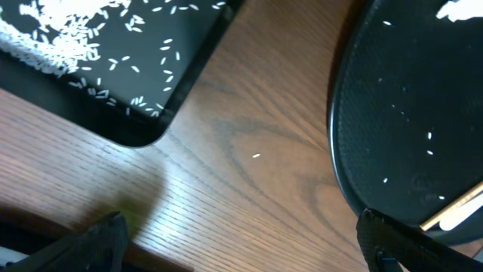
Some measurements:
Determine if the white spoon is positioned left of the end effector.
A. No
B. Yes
A

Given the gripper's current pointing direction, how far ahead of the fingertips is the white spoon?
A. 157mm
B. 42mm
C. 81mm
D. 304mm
A

